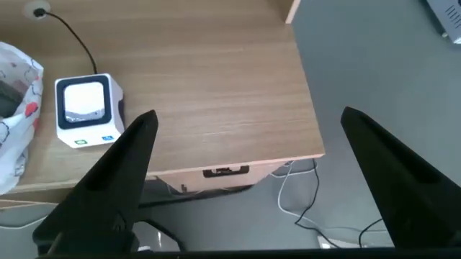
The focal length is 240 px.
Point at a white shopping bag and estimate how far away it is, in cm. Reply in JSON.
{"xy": [21, 71], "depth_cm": 44.3}
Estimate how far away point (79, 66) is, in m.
0.495
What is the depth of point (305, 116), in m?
0.511
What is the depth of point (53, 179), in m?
0.416
